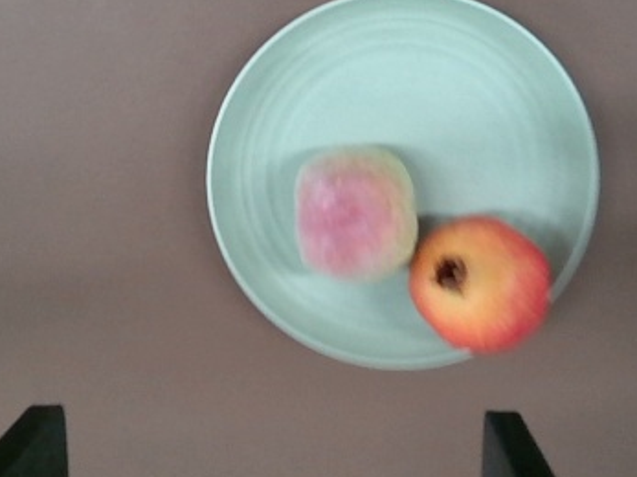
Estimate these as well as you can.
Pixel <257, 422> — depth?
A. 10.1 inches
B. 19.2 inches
B
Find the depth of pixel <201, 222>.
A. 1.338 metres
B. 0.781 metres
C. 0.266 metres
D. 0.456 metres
D
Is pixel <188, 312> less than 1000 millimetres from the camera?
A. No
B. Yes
B
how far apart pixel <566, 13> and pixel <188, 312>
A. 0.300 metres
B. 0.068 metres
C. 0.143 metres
A
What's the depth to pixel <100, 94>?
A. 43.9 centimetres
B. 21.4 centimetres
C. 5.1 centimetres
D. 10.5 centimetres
A
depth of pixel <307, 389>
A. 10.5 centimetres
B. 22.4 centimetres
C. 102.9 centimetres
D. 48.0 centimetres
D
